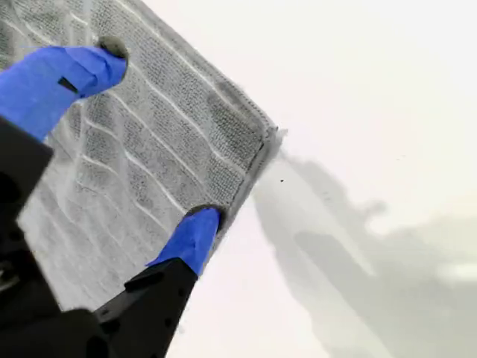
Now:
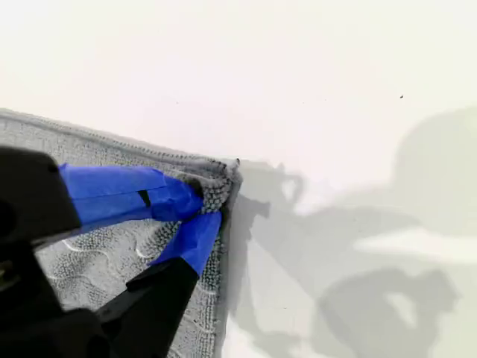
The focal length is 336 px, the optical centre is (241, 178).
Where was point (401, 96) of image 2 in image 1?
out of view
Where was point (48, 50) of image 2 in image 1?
out of view
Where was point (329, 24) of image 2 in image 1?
out of view
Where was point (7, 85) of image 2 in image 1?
out of view
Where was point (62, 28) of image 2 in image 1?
out of view
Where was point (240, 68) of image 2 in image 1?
out of view
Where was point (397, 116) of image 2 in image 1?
out of view
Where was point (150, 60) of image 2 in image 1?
out of view
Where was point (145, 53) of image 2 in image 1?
out of view
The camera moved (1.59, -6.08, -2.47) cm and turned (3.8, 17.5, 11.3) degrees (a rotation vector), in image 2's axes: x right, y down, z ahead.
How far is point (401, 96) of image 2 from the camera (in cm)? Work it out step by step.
In image 1: out of view, so can't triangulate
Depth by eye ~ 13.2 cm
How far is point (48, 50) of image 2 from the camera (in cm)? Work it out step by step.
In image 1: out of view, so can't triangulate
Depth by eye ~ 16.8 cm
